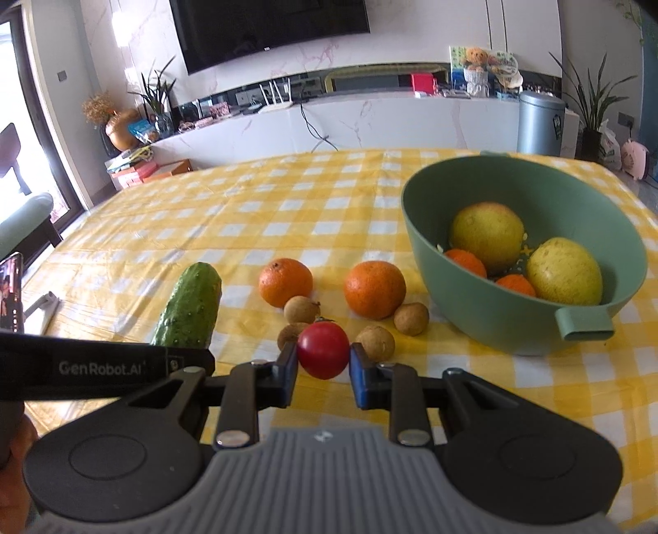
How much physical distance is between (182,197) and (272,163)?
0.178m

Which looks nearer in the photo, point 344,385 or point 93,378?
point 93,378

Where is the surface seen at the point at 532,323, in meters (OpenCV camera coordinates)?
(0.106, 0.024, 0.131)

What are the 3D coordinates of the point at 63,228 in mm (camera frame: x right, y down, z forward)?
(-2281, -423, 1945)

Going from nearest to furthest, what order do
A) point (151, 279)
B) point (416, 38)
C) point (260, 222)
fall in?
1. point (151, 279)
2. point (260, 222)
3. point (416, 38)

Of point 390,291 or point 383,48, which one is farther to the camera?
point 383,48

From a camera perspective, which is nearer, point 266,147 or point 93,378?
point 93,378

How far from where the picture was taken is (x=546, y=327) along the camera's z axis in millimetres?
128

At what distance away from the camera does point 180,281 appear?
0.640 ft

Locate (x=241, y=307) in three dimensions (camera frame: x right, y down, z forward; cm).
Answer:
(-7.5, 2.8, 26.9)

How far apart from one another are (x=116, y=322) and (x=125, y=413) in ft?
0.955

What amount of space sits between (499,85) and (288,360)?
1924mm

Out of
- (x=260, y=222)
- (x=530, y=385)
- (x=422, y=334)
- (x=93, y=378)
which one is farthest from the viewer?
(x=260, y=222)

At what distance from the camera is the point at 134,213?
519mm

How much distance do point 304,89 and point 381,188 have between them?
167.5cm

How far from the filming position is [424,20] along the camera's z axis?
1.213 m

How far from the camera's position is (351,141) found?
1619 mm

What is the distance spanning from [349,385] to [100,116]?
2801 mm

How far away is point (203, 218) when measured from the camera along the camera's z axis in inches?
16.77

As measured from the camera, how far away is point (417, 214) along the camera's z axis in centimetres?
22.5

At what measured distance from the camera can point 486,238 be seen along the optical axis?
214mm

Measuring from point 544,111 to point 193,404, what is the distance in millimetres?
1613

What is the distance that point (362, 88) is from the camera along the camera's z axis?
163.6 centimetres
